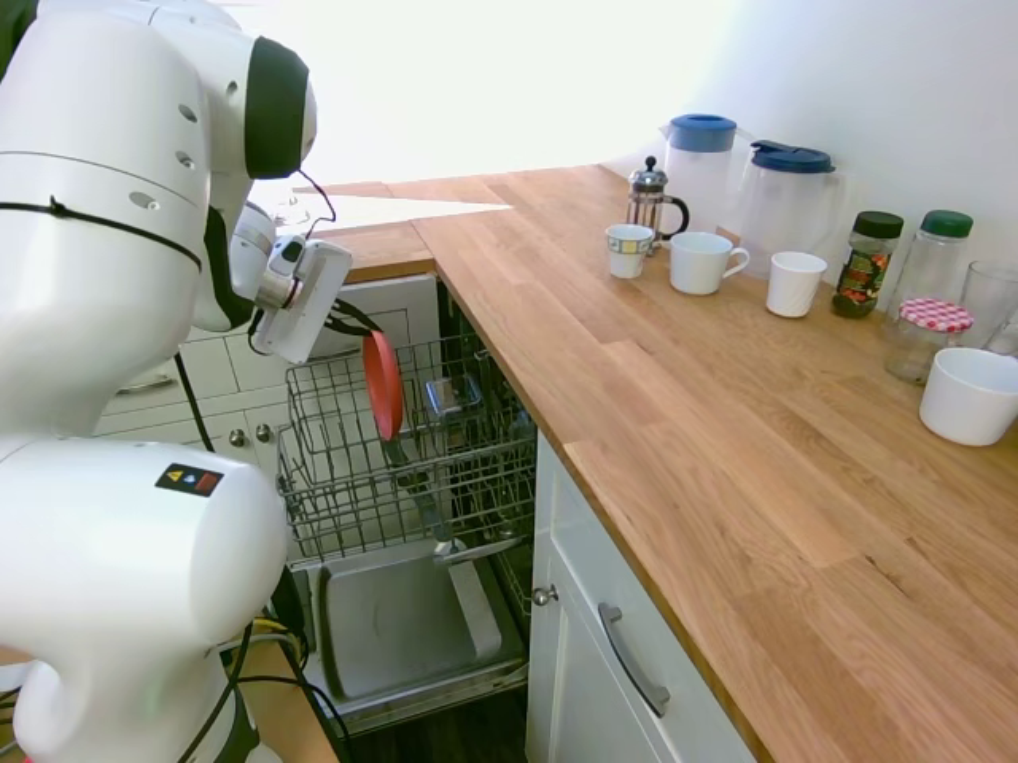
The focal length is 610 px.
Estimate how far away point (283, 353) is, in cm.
96.4
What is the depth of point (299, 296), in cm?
95.6
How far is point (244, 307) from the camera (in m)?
0.788
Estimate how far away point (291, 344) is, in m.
0.967
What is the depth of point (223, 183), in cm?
62.6
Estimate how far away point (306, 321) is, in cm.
96.9
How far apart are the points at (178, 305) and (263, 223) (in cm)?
15.2
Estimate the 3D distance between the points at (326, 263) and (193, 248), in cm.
31.2
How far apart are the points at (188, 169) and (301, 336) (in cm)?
40.2
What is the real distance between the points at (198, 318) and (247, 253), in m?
0.104
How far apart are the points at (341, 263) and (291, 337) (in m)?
0.141
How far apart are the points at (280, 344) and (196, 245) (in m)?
0.319
